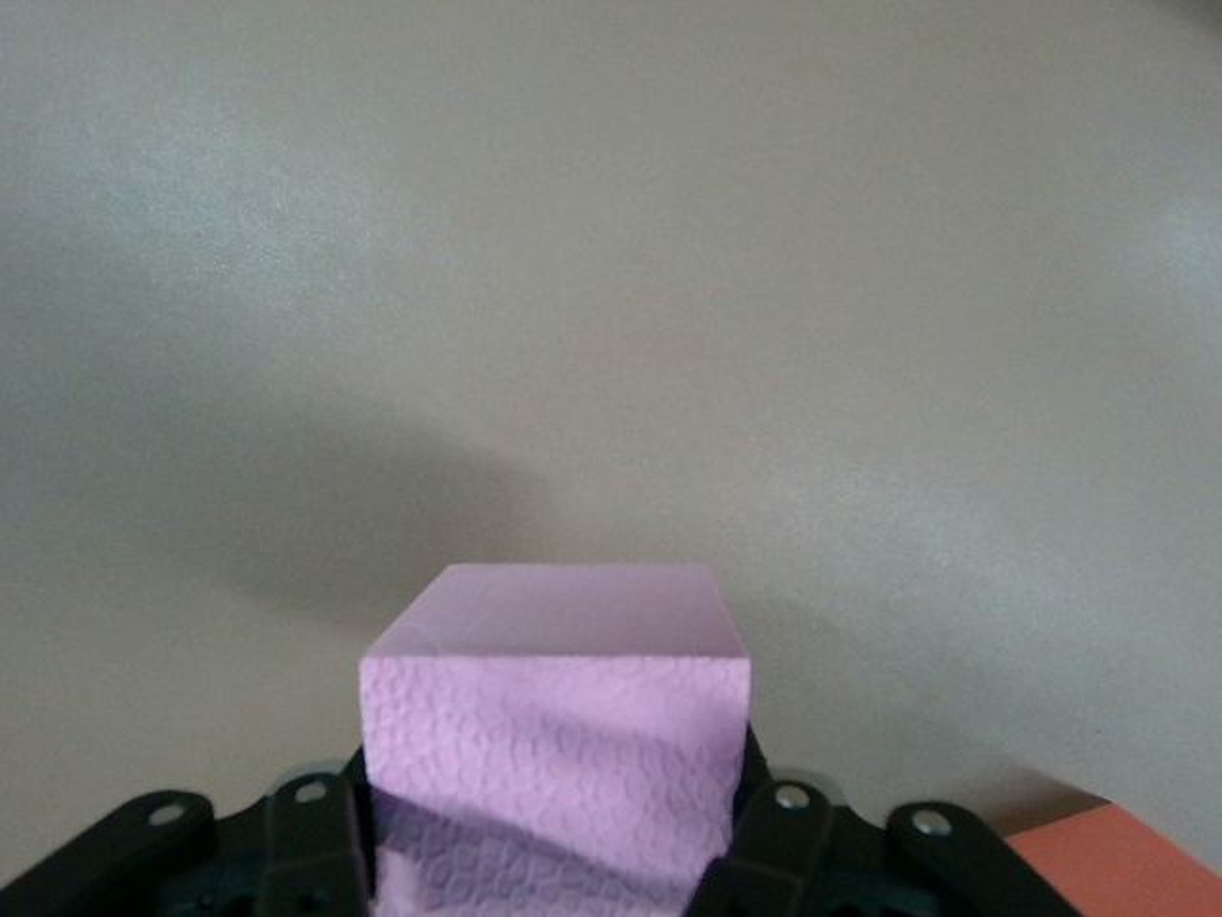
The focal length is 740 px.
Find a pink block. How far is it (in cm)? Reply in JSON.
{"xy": [554, 711], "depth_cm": 11.6}
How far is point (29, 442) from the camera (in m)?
0.252
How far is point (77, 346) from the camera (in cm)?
25.0
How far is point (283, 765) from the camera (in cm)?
26.6
